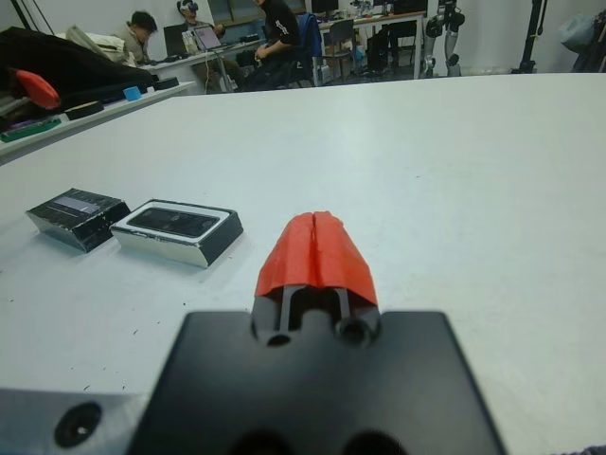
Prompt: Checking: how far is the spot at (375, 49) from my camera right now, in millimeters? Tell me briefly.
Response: In this image, the depth of the spot at (375, 49) is roughly 3074mm.

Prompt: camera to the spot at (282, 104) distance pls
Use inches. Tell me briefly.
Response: The distance from the camera to the spot at (282, 104) is 24.3in.

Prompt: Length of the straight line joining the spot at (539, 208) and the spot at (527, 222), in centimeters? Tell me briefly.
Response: The spot at (527, 222) lies at a distance from the spot at (539, 208) of about 2.3cm.

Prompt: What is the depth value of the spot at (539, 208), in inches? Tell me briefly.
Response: The range from the camera to the spot at (539, 208) is 8.3in.

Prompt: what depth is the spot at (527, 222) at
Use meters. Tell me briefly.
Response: The depth of the spot at (527, 222) is 0.201m.

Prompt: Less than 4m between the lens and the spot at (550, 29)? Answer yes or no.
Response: Yes

